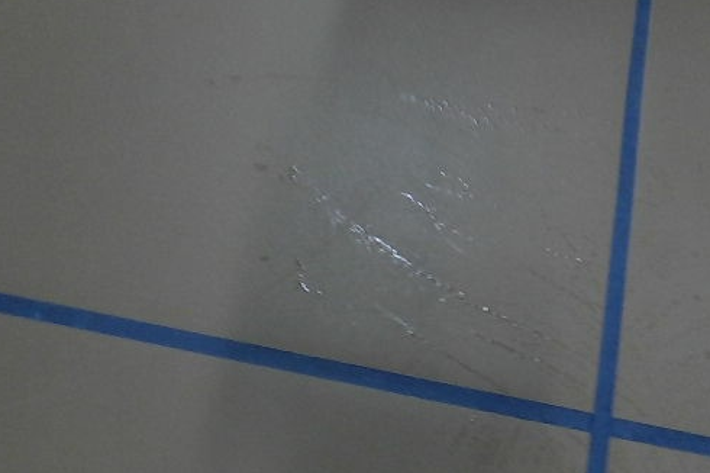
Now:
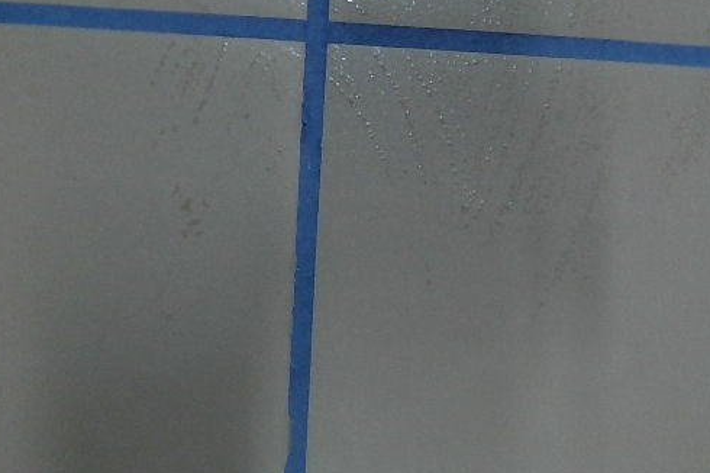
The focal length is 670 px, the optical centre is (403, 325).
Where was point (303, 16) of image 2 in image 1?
[591, 410]
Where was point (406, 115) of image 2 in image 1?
out of view
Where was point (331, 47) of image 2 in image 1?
[612, 440]
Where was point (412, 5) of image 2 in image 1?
[684, 412]
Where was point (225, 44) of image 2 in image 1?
[522, 425]
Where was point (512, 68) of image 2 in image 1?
out of view
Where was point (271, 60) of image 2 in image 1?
[561, 445]
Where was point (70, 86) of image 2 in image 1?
[379, 444]
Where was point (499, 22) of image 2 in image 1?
out of view
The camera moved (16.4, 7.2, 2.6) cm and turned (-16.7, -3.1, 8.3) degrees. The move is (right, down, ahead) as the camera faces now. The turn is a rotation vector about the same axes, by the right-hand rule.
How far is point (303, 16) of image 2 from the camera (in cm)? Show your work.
Same point in image 1: (591, 410)
Lens distortion: small
Corrected for the turn = (591, 410) rotated by (16.7, 3.1, -8.3) degrees = (630, 182)
Disparity in x = 630 - 303 = 327 px
Pixels from centre = 630 - 403 = 227 px
Depth = (focal length · move right - pixels from centre · move ahead) / disparity = (670 · 16.4 - 227 · 2.6) / 327 = (10988 - 590.2) / 327 = 10397.8 / 327 = 31.8 cm
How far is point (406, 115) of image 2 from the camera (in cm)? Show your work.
Same point in image 1: out of view, so can't triangulate
Estimated depth ≈ 31.9 cm
